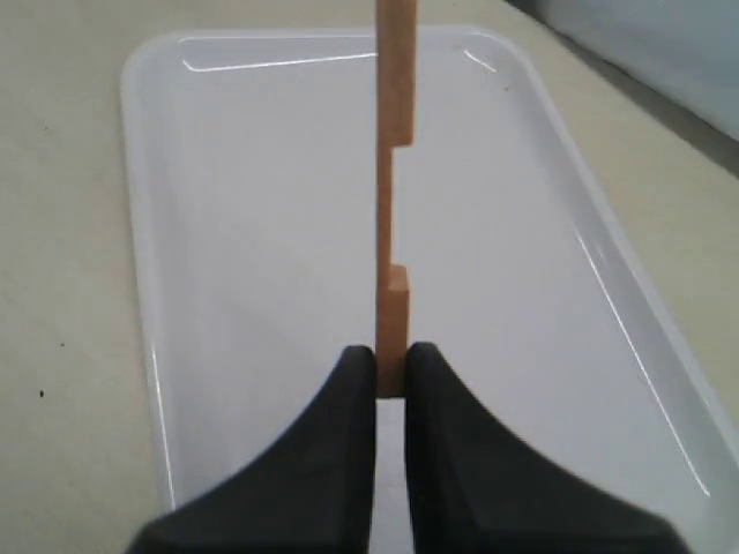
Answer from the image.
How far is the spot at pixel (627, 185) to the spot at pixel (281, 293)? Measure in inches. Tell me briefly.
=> Estimated: 7.1 inches.
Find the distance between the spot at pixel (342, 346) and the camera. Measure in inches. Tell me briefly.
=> Looks like 8.2 inches.
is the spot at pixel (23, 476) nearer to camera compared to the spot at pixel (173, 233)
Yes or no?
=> yes
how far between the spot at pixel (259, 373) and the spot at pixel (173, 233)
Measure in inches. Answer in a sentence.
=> The distance is about 2.5 inches.
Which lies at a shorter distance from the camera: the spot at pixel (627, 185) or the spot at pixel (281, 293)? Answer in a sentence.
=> The spot at pixel (281, 293) is closer.
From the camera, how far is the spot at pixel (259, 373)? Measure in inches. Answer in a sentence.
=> It's 7.8 inches away.
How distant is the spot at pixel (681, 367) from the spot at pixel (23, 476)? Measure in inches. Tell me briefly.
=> Somewhere around 9.2 inches.
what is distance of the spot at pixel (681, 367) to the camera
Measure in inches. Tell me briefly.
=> About 8.9 inches from the camera.
